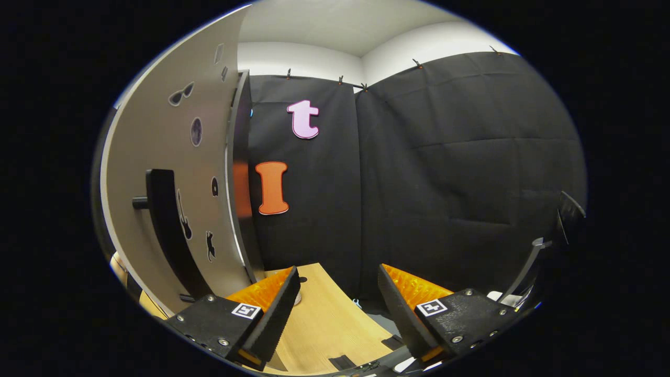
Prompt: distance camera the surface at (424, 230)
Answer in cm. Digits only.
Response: 70.7

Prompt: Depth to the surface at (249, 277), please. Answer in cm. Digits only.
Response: 39.0

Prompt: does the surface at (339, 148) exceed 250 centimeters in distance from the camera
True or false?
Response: false

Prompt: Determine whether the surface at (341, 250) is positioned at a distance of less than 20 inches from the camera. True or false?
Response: false

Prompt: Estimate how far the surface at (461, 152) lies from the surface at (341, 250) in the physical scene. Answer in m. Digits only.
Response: 0.967

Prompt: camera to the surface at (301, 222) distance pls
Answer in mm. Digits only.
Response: 964

